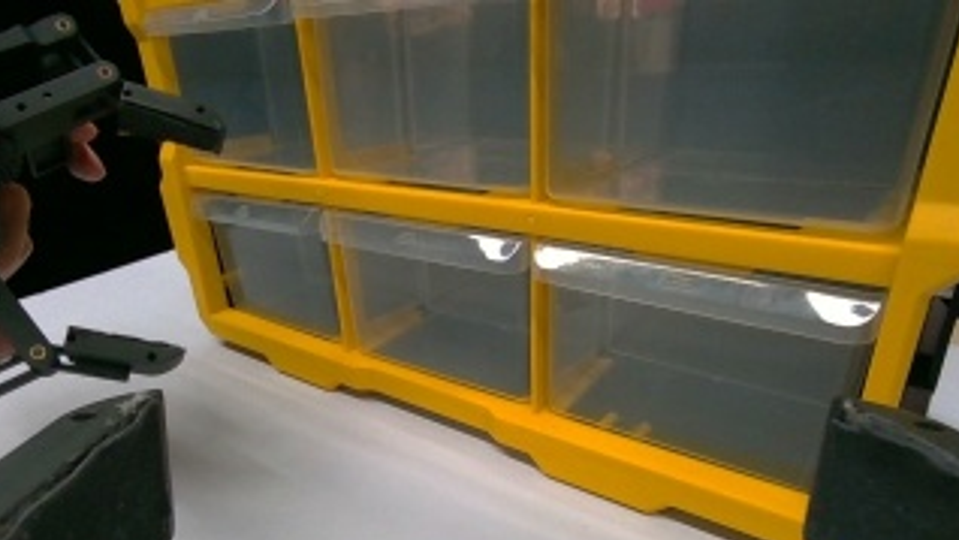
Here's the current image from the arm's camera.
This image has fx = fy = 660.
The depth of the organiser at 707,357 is 23.9 centimetres.
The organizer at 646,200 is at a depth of 22.5 centimetres.
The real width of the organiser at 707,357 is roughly 11.1 centimetres.
